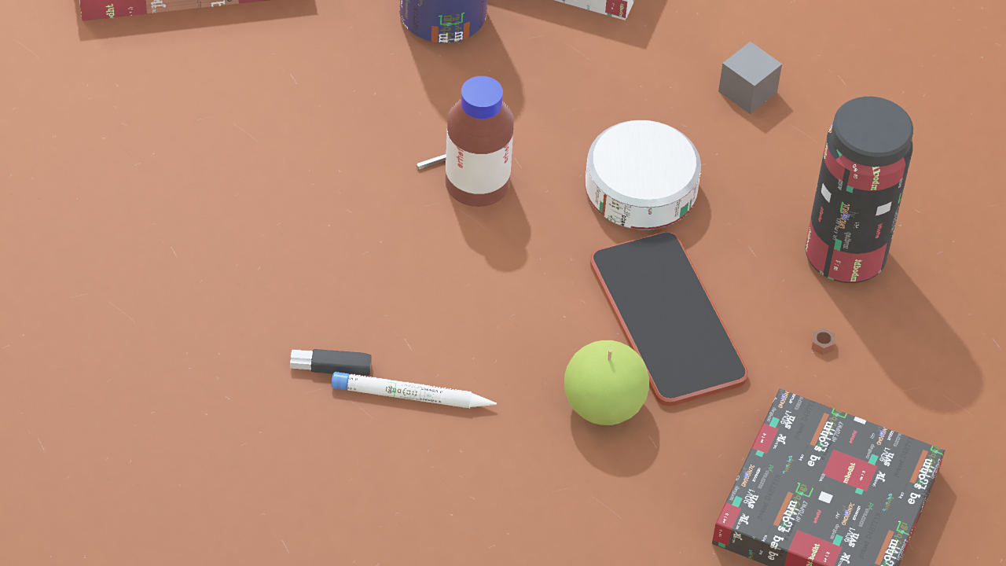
The range from the camera to pixel <716, 379> is 2.01 meters.
The Euclidean distance from the marker at <408, 391> to pixel <840, 264> measures 0.33 meters.
The estimated depth of the nut at <824, 336> from the camera is 2.05 meters.
The distance between the lens and the phone at <669, 318> is 2.05 meters.
